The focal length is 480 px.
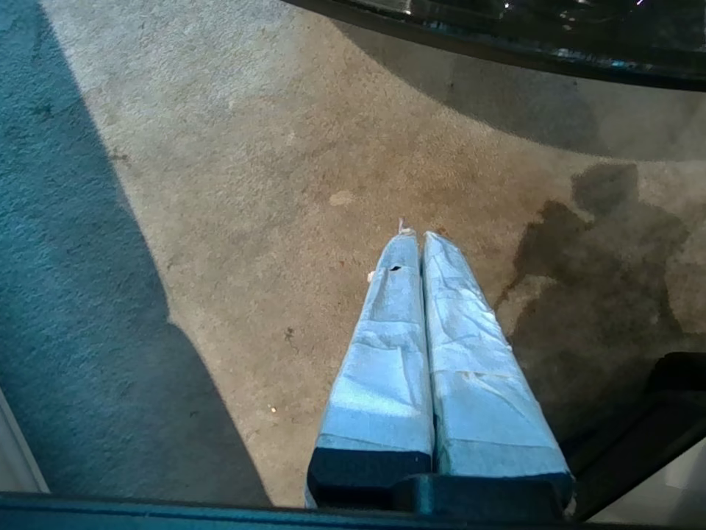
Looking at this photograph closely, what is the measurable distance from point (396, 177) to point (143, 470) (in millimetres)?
487

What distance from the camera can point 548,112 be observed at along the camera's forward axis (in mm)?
555

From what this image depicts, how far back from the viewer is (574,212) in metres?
0.56

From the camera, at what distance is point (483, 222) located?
565mm

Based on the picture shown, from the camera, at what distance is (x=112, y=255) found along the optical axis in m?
0.60

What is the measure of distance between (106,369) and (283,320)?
236 mm

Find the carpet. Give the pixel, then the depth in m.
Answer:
[270,221], 0.586 m

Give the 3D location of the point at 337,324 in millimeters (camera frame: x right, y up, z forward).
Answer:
(-18, -73, 584)

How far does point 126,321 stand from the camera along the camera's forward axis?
606 millimetres

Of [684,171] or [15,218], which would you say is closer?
[684,171]

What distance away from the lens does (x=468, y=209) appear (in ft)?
1.86

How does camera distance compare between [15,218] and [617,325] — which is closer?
[617,325]

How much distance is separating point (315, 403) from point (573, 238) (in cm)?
37.1

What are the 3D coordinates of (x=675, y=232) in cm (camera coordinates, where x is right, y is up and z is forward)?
(38.4, 3.8, 54.8)

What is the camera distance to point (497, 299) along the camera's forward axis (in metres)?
0.57

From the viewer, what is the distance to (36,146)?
608mm

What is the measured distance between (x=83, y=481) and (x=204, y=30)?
0.59 metres
